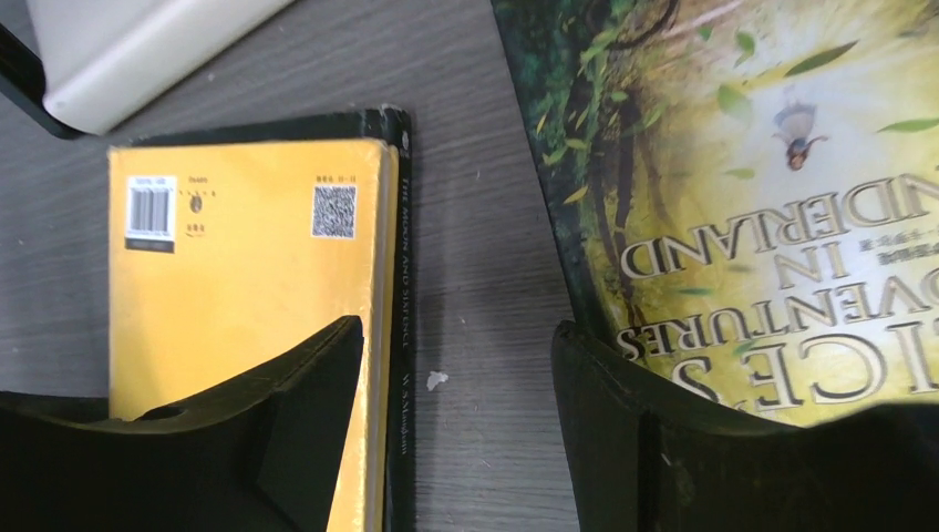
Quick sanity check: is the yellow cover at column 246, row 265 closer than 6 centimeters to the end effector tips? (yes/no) No
